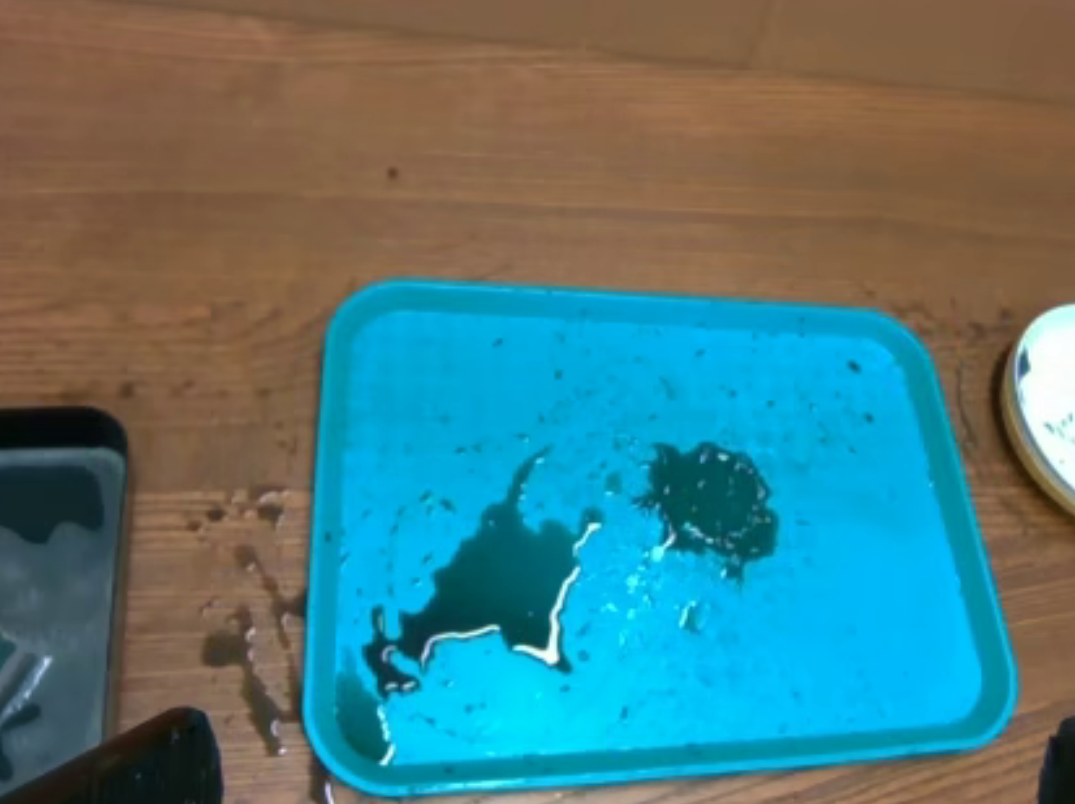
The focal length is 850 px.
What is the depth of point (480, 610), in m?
0.47
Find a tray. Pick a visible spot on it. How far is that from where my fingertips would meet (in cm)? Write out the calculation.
Where the fingertips would meet: at (620, 754), depth: about 9.5 cm
Tray: at (654, 578), depth: about 49.9 cm
Ahead = object depth - fingertip depth = 49.9 - 9.5 = 40.4 cm
Right of the fingertips: about 1.6 cm
Down from the fingertips: about 3.9 cm
Total distance = sqrt(ahead^2 + right^2 + down^2) = sqrt(40.4^2 + 1.6^2 + 3.9^2) = 40.6 cm
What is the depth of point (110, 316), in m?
0.49
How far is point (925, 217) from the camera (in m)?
0.69
